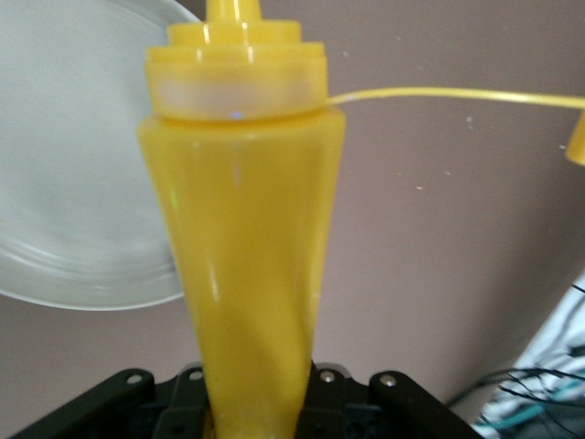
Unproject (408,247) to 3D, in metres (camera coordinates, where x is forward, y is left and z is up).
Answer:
(0.316, -0.101, -0.024)

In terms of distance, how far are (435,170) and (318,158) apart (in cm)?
14.2

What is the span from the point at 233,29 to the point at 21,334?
27.2 centimetres

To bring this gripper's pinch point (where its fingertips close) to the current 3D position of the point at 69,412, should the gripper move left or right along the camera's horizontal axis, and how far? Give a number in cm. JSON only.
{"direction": "left", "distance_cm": 5.3}

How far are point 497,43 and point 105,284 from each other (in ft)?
0.987

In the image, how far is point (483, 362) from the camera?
51.4 centimetres

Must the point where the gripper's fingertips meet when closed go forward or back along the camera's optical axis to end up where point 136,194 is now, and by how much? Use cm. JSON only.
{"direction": "forward", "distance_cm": 5.4}

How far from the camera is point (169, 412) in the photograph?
0.093 m

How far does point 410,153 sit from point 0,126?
24.5 centimetres

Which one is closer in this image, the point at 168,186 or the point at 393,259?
the point at 168,186

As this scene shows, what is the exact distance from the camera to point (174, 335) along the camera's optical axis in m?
0.309

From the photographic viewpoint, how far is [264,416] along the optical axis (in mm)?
98

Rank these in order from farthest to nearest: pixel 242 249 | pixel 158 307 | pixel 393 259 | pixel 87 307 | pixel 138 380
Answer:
pixel 393 259, pixel 158 307, pixel 87 307, pixel 138 380, pixel 242 249

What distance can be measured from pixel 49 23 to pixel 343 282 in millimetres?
268

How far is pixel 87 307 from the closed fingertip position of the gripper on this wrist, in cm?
14.4

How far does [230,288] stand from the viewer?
0.086m

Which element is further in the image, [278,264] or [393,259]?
[393,259]

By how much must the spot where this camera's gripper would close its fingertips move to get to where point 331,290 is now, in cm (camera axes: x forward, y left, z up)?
(16.2, -4.5, -0.4)

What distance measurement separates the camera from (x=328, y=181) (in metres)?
0.182

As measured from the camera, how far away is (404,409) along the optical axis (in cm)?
9.9

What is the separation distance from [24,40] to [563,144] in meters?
0.367

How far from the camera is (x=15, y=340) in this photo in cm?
26.9

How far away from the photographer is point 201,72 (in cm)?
13.3

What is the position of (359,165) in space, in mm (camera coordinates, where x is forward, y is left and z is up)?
(251, -46, 39)

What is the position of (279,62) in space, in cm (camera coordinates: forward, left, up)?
(18.0, 0.8, 8.1)

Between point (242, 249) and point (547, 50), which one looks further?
point (547, 50)

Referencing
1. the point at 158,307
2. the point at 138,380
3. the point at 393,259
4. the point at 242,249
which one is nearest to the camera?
the point at 242,249
